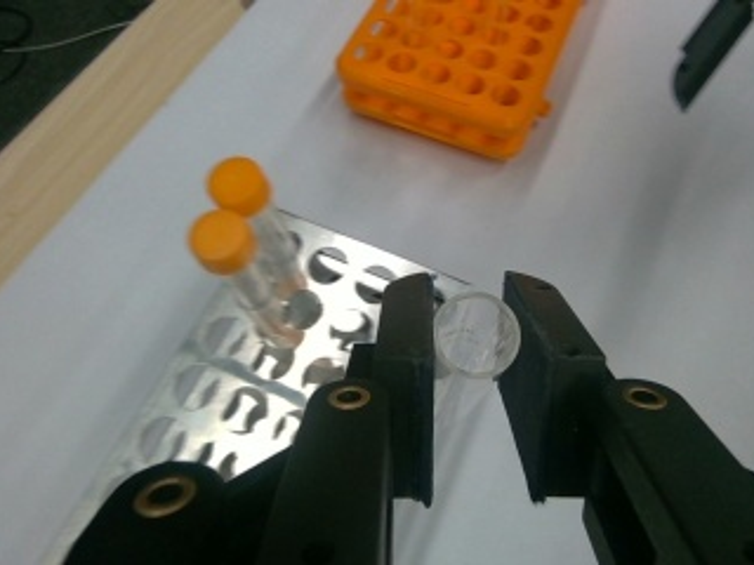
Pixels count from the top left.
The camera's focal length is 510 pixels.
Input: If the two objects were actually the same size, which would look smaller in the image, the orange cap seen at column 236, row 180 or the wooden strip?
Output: the wooden strip
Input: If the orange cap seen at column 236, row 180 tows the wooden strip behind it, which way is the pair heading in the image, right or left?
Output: right
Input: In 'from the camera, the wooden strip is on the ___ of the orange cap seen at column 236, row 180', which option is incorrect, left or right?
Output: right
